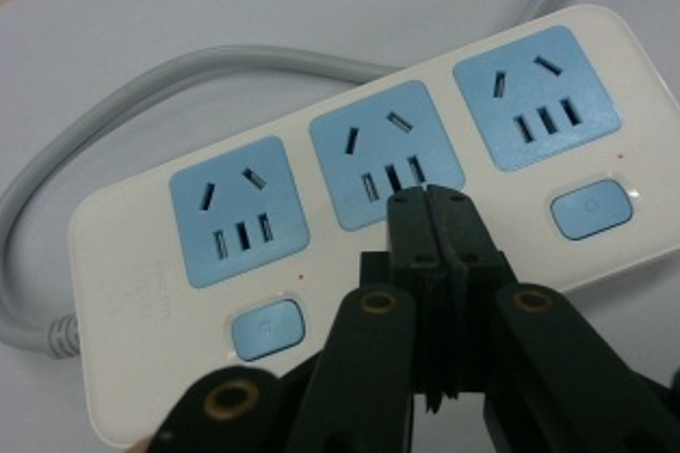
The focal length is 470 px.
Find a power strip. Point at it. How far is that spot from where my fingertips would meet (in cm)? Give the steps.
Where the fingertips would meet: at (430, 220), depth ≈ 11.2 cm
Power strip: at (535, 122), depth ≈ 12.2 cm
Forward = object depth - fingertip depth = 12.2 - 11.2 = 1.0 cm
Right of the fingertips ≈ 2.9 cm
Down from the fingertips ≈ -2.5 cm
Total distance = √(forward² + right² + down²) = √(1.0² + 2.9² + (-2.5)²) = 4.0 cm
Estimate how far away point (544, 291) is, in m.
0.073
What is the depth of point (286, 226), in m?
0.122
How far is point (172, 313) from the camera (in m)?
0.120
